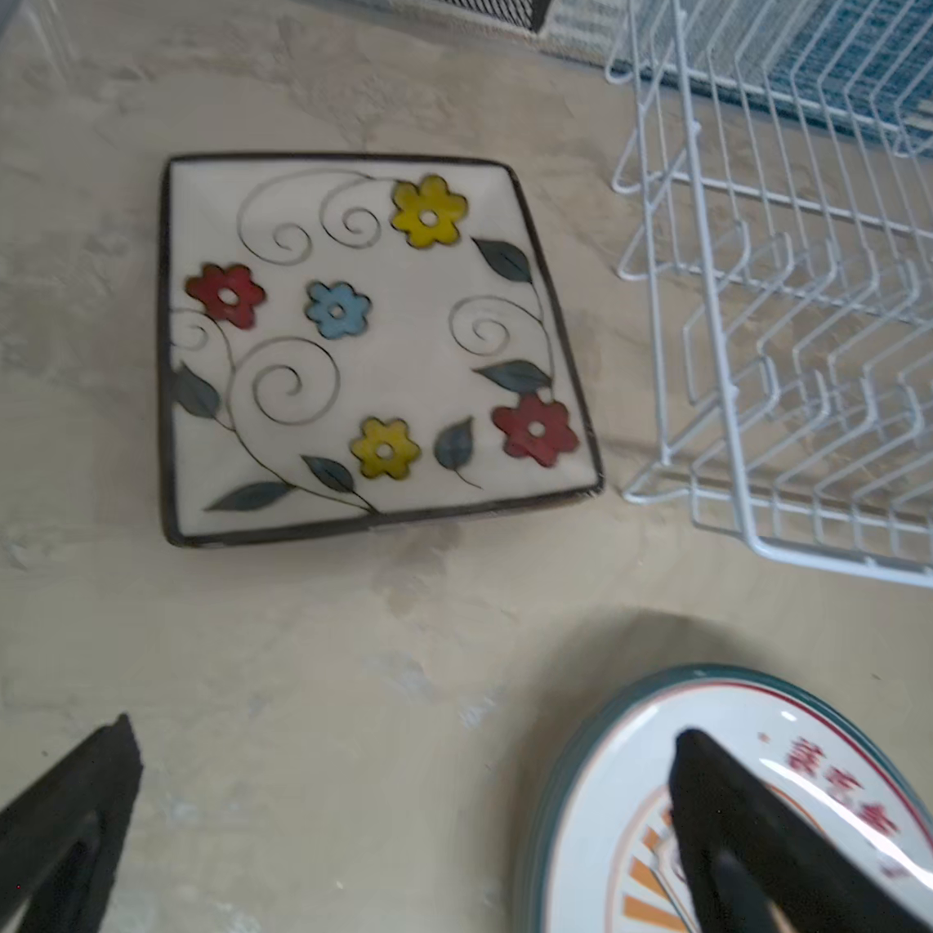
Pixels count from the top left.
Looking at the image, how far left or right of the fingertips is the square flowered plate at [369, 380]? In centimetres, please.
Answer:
left: 2.0 centimetres
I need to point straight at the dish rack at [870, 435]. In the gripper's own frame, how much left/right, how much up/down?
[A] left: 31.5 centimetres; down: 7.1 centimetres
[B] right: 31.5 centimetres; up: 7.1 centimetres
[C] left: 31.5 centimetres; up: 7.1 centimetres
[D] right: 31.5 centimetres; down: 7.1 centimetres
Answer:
D
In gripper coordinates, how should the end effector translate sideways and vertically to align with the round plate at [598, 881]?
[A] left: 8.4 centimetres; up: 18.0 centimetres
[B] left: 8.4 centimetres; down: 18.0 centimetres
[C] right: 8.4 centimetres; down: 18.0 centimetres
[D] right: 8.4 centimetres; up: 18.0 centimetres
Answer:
C
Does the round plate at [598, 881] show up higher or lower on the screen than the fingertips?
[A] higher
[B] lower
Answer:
B
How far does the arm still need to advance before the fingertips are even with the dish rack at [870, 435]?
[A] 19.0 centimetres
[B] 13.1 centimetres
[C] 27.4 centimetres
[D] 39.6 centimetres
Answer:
C
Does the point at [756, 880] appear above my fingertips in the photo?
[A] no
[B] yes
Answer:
A
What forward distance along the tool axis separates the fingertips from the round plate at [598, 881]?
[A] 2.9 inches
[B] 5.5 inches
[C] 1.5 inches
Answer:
A
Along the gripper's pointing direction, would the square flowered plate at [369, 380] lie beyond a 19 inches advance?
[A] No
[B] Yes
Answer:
A
